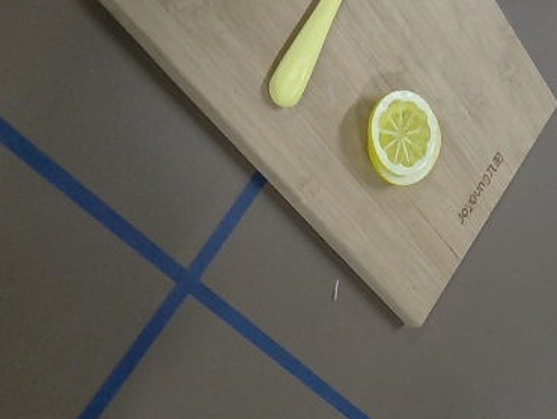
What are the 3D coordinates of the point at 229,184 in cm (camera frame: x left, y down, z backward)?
(3.0, -1.6, -44.8)

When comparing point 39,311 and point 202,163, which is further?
point 202,163

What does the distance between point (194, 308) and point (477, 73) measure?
0.286 m

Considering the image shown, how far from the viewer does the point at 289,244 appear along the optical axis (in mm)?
472

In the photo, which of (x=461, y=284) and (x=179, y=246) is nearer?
(x=179, y=246)

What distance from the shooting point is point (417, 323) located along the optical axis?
518 mm

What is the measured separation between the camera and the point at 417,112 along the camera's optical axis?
48.3cm

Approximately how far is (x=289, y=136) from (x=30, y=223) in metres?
0.162

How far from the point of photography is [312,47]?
1.479ft

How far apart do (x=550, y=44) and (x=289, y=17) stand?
28.1cm

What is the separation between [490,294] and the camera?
0.577 metres

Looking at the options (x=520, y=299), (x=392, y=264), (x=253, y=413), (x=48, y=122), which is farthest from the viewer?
(x=520, y=299)

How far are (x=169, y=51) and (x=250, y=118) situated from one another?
0.062 metres

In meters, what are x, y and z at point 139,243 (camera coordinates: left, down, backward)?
(0.080, 0.020, -0.419)

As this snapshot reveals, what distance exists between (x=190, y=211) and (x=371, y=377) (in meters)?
0.190

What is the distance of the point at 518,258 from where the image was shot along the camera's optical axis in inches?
23.34

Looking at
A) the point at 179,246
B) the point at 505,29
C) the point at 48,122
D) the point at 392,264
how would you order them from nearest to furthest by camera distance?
the point at 48,122
the point at 179,246
the point at 392,264
the point at 505,29

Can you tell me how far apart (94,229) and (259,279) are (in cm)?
11.1

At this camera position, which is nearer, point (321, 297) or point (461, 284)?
point (321, 297)

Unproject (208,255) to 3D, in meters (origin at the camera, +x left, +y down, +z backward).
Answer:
(0.043, 0.029, -0.442)

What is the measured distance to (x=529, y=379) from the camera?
1.990 feet

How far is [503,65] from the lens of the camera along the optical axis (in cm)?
55.6

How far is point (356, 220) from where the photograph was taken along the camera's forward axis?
48.3 cm
